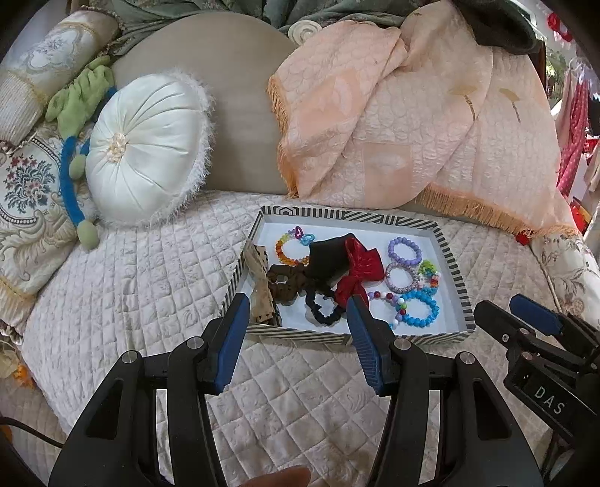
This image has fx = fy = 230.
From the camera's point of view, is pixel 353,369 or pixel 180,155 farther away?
pixel 180,155

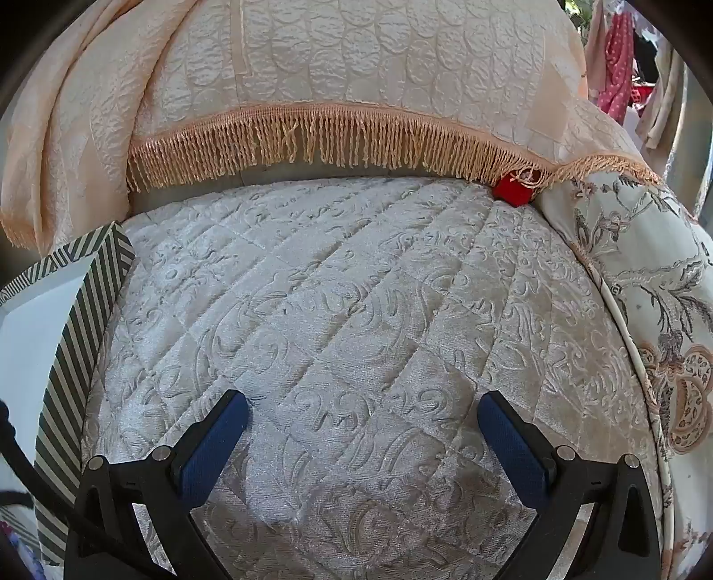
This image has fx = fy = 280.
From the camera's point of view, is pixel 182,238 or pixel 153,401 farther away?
pixel 182,238

